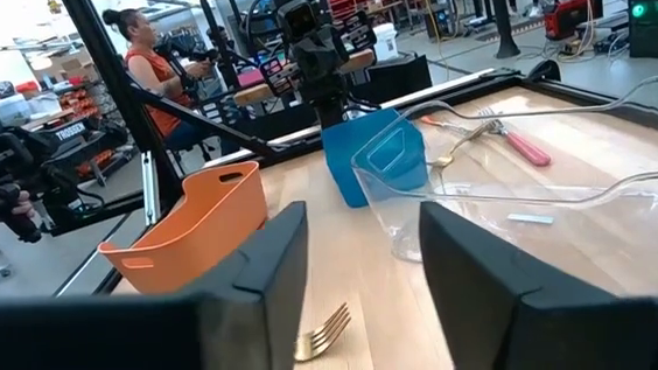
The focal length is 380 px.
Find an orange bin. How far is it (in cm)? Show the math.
Position in the image: (219, 214)
Edge pixels: (126, 278), (259, 176)
Size in the image = sqrt((259 - 126)^2 + (278 - 176)^2) = 168 px
Real size: about 19.9 cm
Depth = focal length * real size / size in the image = 380 * 19.9 / 168 = 45.0 cm
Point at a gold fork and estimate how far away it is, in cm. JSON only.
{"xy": [315, 341], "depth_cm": 30.6}
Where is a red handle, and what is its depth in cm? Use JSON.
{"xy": [523, 146], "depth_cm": 49.8}
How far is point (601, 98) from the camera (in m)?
0.526
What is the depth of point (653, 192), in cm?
34.5
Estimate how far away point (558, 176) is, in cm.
41.4
